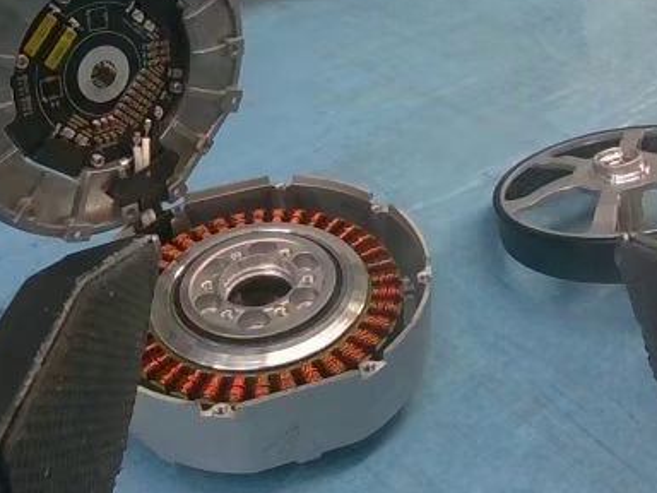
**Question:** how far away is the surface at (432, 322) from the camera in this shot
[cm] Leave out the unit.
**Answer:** 20.6

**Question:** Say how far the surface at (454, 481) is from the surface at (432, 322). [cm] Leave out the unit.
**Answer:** 5.3

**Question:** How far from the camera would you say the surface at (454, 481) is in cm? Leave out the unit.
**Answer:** 16.3

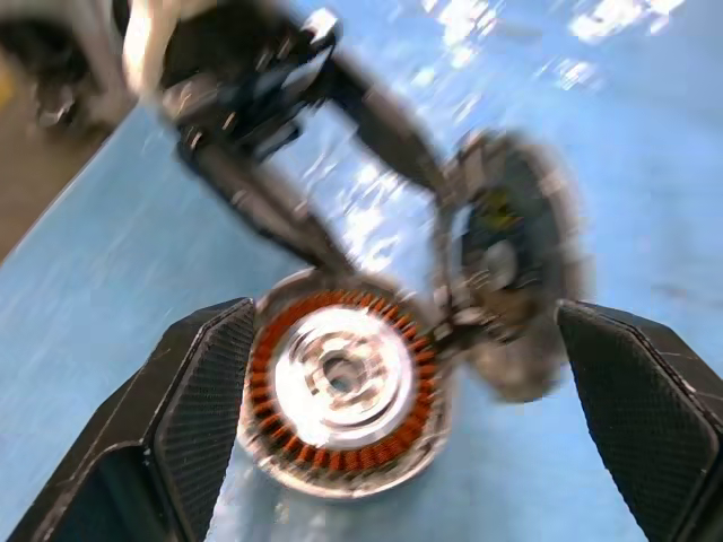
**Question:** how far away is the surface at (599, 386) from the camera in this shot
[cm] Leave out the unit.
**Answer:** 8.6

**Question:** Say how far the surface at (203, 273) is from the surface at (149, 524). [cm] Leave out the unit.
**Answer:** 18.2

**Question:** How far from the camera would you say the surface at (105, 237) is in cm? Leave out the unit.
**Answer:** 23.9

